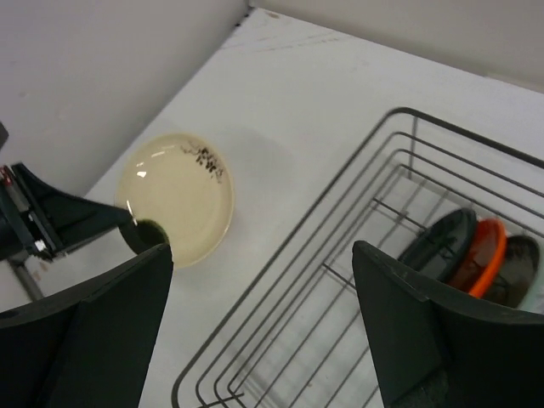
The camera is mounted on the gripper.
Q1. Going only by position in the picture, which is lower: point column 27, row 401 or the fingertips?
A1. point column 27, row 401

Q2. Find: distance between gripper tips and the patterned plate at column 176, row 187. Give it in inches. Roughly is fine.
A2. approximately 10in

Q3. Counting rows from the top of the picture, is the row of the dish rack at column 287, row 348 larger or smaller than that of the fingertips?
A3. larger

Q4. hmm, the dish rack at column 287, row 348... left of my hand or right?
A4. right

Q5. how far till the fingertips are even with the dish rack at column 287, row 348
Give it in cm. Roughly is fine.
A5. approximately 5cm

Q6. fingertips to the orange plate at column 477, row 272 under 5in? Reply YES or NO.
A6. NO

